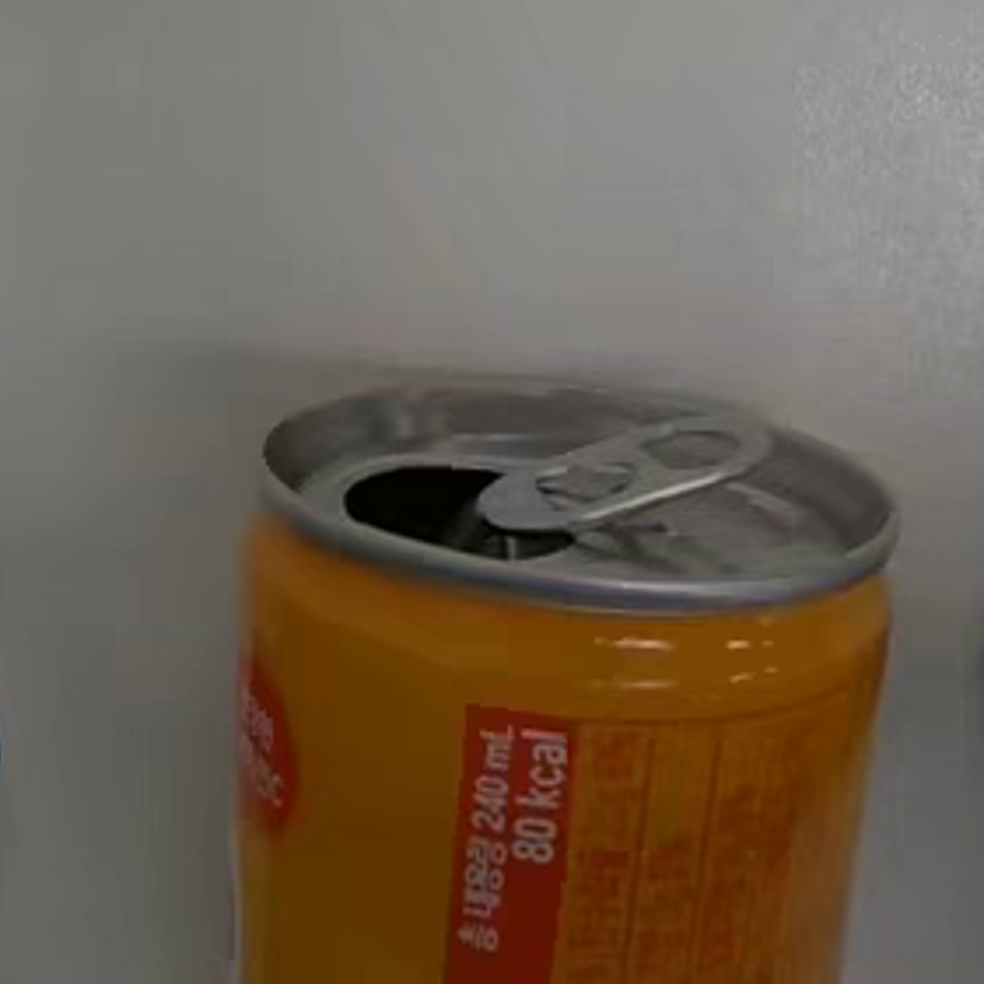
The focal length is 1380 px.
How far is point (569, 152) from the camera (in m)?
0.136
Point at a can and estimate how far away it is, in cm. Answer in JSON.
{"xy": [551, 796], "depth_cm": 9.1}
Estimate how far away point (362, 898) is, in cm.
9.6
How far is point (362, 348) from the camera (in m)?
0.142
